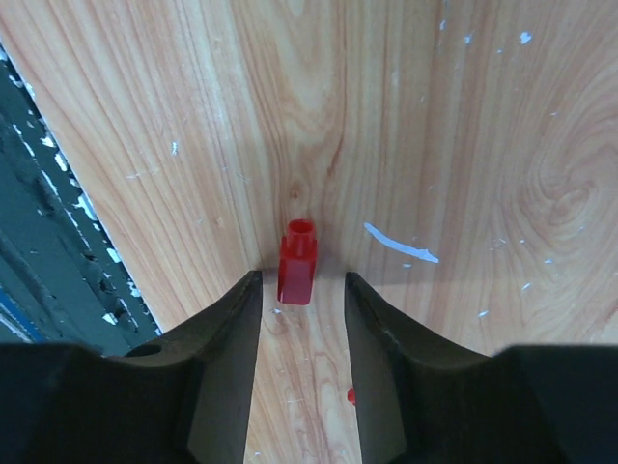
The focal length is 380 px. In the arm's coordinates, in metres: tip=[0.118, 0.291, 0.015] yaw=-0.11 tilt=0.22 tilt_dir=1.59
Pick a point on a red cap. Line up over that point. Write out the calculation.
Red cap: pixel (299, 246)
Spot straight below the gripper: (289, 279)
Error right in the picture ≈ 0.004 m
Error up in the picture ≈ 0.024 m
Picture right, in the arm's axes = (cos(yaw), sin(yaw)) = (cos(-0.11), sin(-0.11)) = (0.994, -0.110)
Picture up, in the arm's axes = (-sin(yaw), cos(yaw)) = (0.110, 0.994)
Move = error right × picture right + error up × picture up = 0.004 × (0.994, -0.110) + 0.024 × (0.110, 0.994) = (0.007, 0.023) m
Target = tip + move = (0.118, 0.291) + (0.007, 0.023) = (0.125, 0.314) m
Length of the move = √(0.007² + 0.023²) = 0.024 m
Lined up before the move (within 0.02 m)? 0.024 ≥ 0.02, so no
